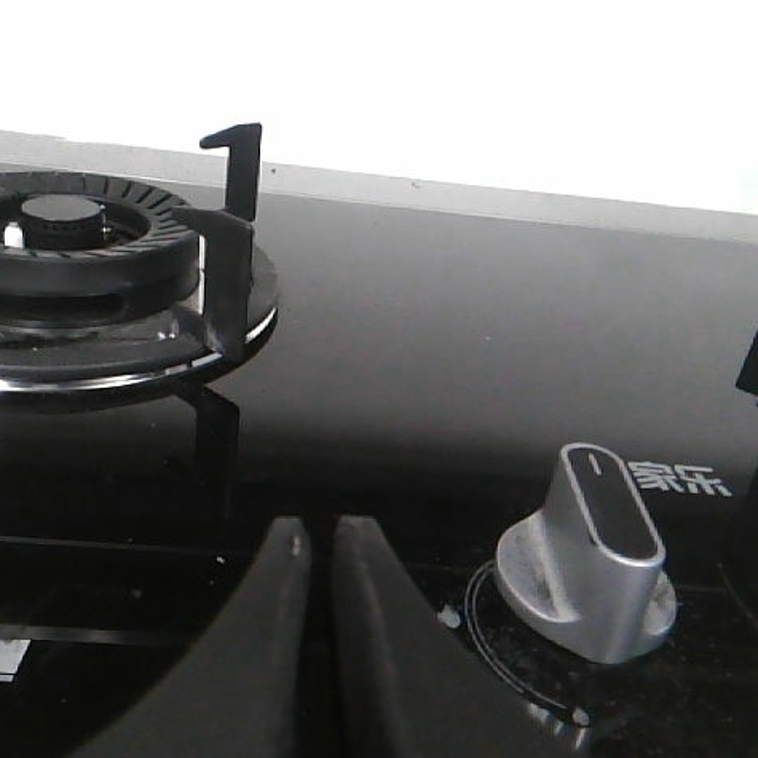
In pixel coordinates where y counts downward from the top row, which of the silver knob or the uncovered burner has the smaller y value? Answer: the uncovered burner
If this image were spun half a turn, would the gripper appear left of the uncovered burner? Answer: yes
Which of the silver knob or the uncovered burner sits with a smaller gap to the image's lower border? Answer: the silver knob
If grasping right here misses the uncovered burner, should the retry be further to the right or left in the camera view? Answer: left
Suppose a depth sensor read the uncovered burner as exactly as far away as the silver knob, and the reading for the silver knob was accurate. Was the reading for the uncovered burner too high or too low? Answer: too low
